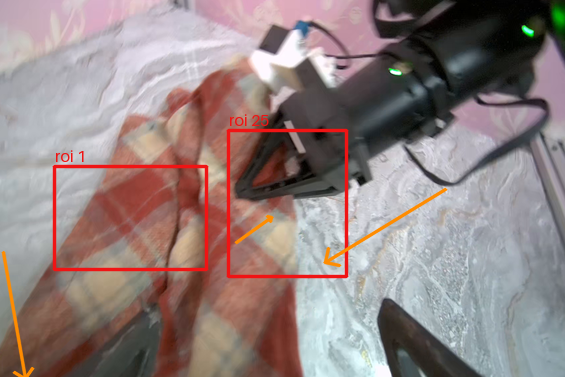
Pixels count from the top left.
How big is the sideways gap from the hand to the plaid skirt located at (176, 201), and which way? Left: 95 mm.
